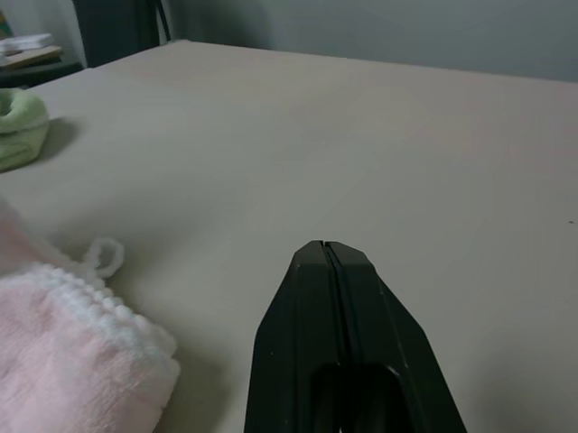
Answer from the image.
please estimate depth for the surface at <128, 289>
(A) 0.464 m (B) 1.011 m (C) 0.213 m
(C) 0.213 m
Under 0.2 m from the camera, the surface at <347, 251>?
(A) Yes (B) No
(A) Yes
